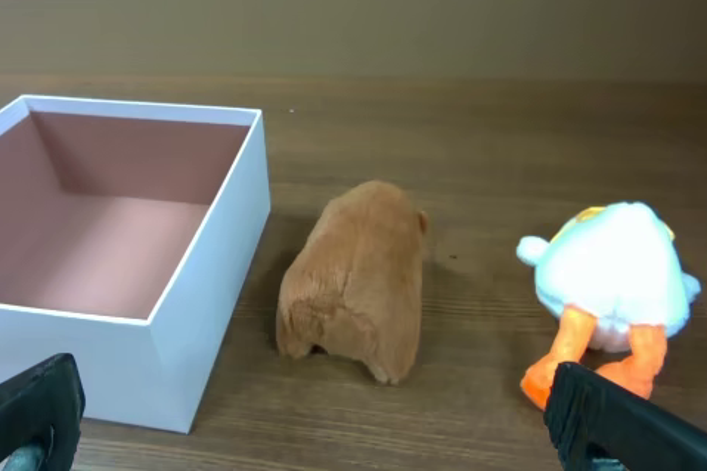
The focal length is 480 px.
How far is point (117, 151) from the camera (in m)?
0.385
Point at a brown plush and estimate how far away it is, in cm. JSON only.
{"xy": [349, 296], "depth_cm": 24.1}
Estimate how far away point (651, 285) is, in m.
0.247
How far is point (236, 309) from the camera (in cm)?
31.9
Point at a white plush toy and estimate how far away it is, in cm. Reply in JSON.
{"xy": [617, 291], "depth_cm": 25.3}
